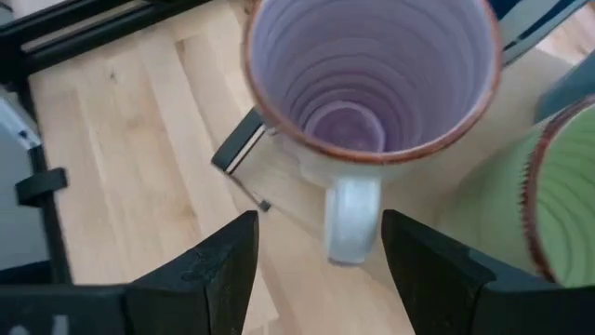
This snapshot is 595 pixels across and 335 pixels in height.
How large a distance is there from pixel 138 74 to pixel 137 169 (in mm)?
130

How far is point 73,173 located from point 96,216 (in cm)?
6.4

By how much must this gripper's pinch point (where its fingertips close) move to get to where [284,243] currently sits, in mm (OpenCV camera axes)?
(-22, 60, 218)

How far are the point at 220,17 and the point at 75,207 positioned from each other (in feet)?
0.990

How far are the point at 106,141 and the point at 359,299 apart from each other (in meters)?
0.347

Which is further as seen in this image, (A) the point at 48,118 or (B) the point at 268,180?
(A) the point at 48,118

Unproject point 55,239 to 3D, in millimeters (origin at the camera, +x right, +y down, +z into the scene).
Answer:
(-273, 79, 341)

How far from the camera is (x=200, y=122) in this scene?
0.371 meters

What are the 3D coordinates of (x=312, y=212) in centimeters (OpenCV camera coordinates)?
(1.1, 2.6, 19.0)

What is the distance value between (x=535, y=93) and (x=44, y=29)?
0.552 m

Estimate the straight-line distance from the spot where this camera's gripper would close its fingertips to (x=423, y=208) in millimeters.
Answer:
104

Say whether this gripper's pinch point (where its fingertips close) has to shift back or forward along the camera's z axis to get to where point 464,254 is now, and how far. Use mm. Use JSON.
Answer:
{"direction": "back", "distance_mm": 38}

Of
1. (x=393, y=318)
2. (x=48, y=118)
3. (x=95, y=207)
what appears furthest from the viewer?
(x=48, y=118)

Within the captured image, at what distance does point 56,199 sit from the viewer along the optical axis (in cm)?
35.4

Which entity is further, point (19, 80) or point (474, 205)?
point (19, 80)

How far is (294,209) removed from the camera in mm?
191

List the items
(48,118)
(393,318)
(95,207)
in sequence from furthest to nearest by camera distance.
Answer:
(48,118) → (95,207) → (393,318)

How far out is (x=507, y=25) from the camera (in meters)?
0.118

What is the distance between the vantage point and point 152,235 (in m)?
0.336

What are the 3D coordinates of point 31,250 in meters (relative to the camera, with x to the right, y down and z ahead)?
(-0.299, 0.091, 0.340)

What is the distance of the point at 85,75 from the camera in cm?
39.8

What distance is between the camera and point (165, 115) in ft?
1.234

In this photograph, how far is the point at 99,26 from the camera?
401mm

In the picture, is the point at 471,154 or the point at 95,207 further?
the point at 95,207

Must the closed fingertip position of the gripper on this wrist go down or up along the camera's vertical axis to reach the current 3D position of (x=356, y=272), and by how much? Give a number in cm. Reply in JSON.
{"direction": "down", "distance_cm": 8.8}

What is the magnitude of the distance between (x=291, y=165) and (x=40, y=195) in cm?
33.2

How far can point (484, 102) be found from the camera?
0.096 m
